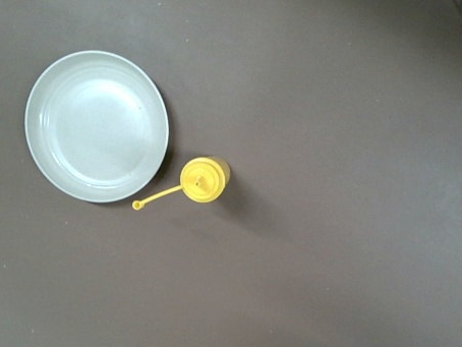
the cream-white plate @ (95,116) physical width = 0.197 meters
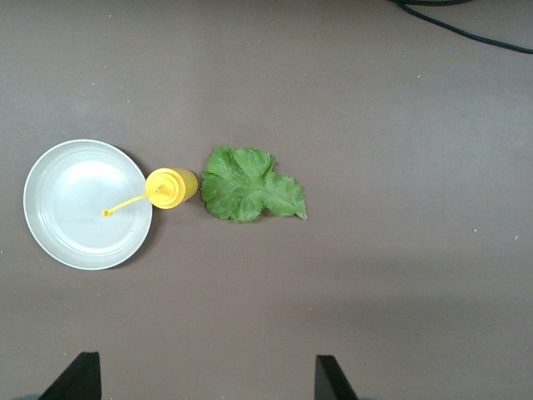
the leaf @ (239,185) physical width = 0.102 meters
